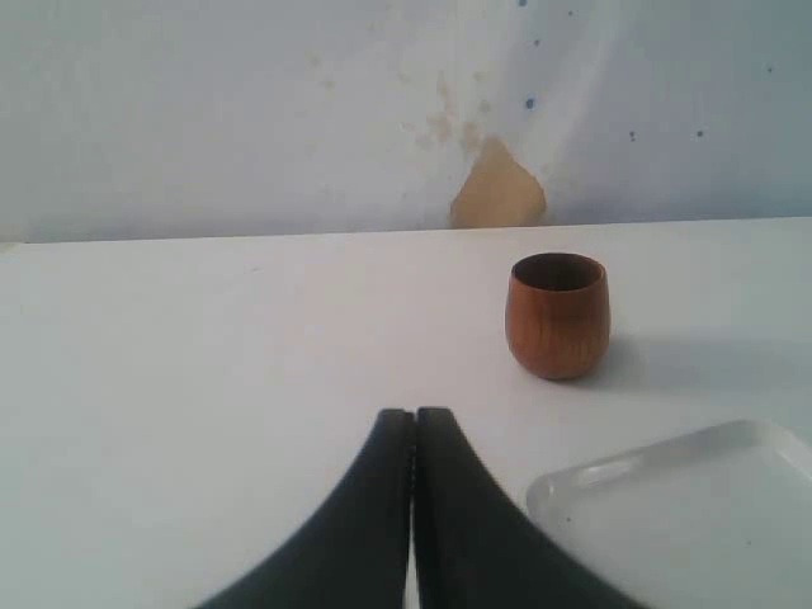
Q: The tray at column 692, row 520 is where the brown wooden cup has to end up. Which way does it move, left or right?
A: right
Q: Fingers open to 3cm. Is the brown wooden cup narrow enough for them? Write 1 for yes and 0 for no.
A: 0
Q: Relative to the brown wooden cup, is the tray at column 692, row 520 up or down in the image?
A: down
